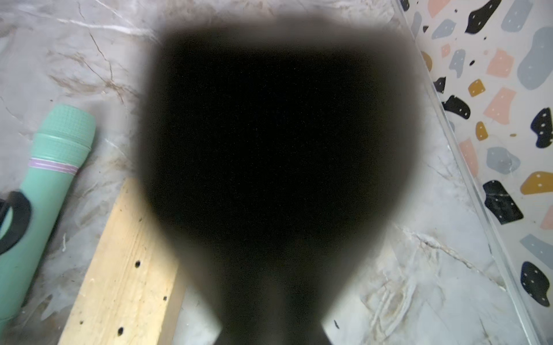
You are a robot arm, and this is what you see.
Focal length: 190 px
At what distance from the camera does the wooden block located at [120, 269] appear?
6.8 inches.
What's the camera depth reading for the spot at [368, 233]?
9.1 inches.
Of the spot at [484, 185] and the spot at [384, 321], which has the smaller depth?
The spot at [384, 321].
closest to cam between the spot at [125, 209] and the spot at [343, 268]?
The spot at [125, 209].
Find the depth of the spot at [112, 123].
10.0 inches.
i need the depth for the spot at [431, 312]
8.2 inches.
